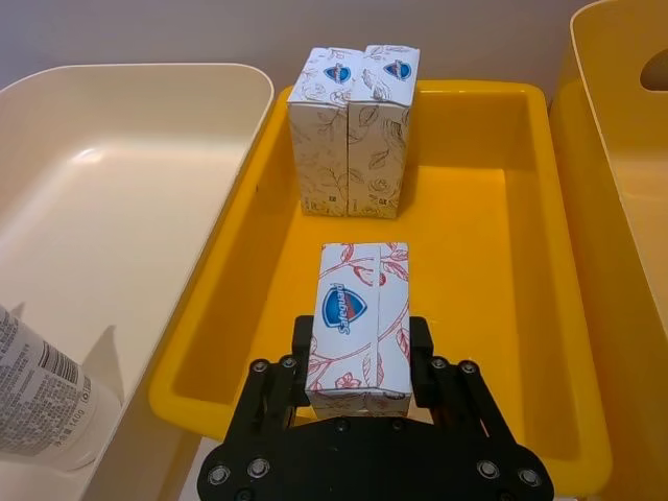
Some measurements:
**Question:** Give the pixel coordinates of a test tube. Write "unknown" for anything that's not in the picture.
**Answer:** unknown

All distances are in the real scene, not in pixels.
**Question:** Work out how far pixel [281, 232] is from pixel [419, 31]. Answer in a sentence.
**Answer:** From pixel [281, 232] to pixel [419, 31] it is 166 mm.

**Question:** How much distance separates the camera from pixel [556, 375]? Answer in a sentence.
**Answer:** Pixel [556, 375] lies at roughly 171 mm from the camera.

**Question:** Give a pixel on a small yellow bin, and its distance along the optical axis in mm. Write "unknown" for anything that's not in the picture.
**Answer:** [527, 262], 233 mm

